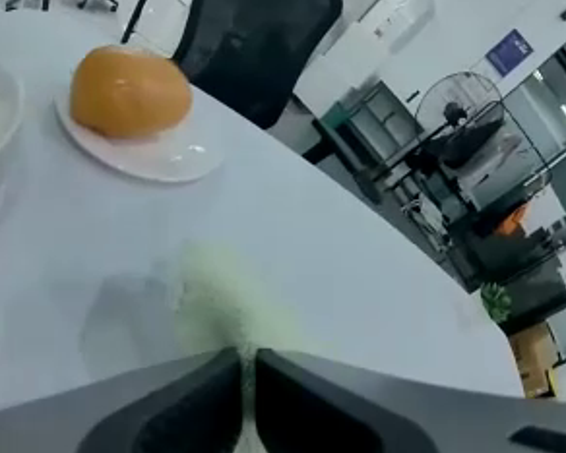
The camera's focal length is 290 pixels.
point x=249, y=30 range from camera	75.0cm
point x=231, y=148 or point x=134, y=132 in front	point x=134, y=132
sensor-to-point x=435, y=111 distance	272.0cm
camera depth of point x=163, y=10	259.9cm
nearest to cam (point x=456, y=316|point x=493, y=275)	point x=456, y=316
